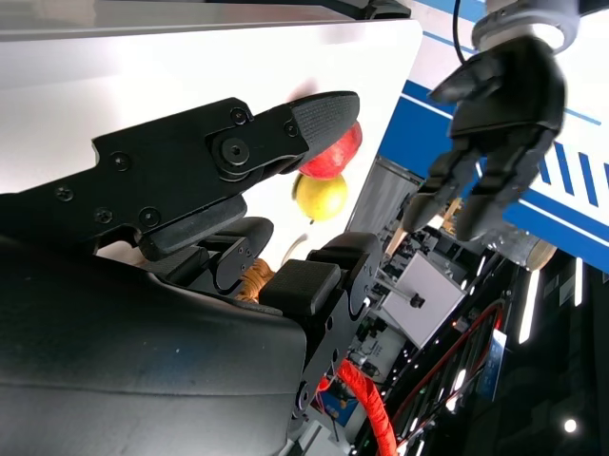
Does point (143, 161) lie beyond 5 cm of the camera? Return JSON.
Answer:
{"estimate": true}
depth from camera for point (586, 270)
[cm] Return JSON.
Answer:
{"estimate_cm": 414.0}
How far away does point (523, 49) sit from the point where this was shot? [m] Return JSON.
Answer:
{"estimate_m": 0.287}
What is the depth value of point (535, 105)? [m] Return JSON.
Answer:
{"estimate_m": 0.270}
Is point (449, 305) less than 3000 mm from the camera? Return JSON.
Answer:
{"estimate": true}
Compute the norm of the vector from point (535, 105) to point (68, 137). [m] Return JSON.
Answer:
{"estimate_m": 0.304}
